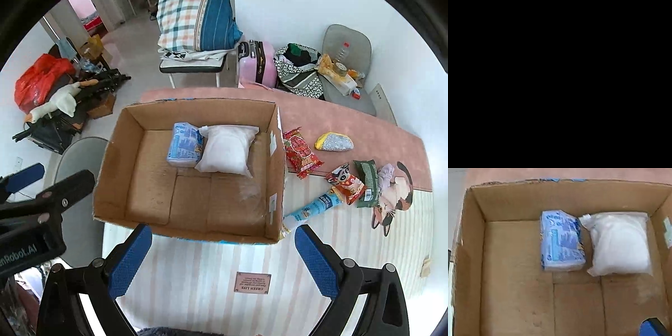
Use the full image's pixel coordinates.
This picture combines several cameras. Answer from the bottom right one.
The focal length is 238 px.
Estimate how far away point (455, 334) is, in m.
0.249
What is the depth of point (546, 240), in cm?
36.4
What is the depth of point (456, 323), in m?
0.259
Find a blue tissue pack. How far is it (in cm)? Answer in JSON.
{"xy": [562, 245], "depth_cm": 35.9}
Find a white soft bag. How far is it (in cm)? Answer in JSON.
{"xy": [618, 243], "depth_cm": 33.7}
